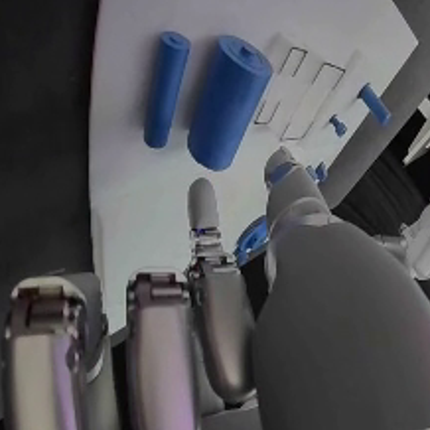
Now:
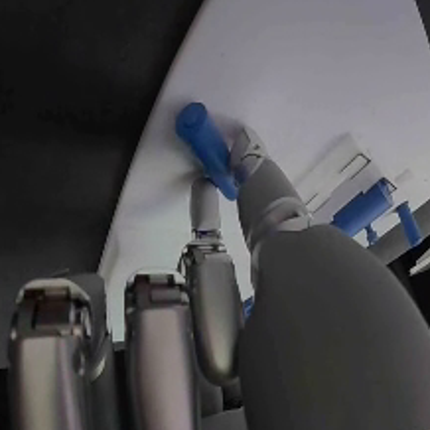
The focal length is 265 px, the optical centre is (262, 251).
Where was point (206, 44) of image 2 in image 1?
[116, 10]
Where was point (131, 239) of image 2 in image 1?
[110, 210]
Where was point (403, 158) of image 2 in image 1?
[347, 40]
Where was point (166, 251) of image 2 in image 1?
[146, 210]
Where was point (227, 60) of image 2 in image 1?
[139, 14]
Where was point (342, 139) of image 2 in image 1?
[274, 40]
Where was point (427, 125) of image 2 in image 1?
[360, 0]
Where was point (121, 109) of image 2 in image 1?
[65, 97]
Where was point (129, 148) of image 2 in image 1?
[82, 128]
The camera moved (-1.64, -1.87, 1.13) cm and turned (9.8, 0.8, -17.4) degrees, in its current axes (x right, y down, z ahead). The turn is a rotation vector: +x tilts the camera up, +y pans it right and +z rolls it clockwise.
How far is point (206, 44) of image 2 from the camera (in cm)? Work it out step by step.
In image 1: (116, 10)
Lens distortion: too large to triangulate
Estimated depth ≈ 8.1 cm
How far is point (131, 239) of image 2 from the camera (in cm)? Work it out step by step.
In image 1: (110, 210)
Lens distortion: too large to triangulate
Estimated depth ≈ 15.1 cm
